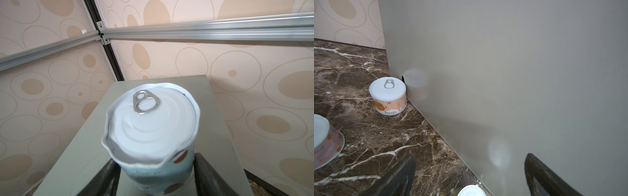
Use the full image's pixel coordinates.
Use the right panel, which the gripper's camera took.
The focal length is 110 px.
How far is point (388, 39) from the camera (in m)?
0.260
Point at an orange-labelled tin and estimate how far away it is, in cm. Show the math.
Pixel: (387, 97)
Endpoints: (386, 77), (389, 115)
Apparent size = sqrt((389 - 386)^2 + (115 - 77)^2) = 38 px
Real size ≈ 9.5 cm
Depth = focal length * real size / apparent size = 110 * 9.5 / 38 = 27.5 cm
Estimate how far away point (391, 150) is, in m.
0.257
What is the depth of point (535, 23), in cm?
10.1
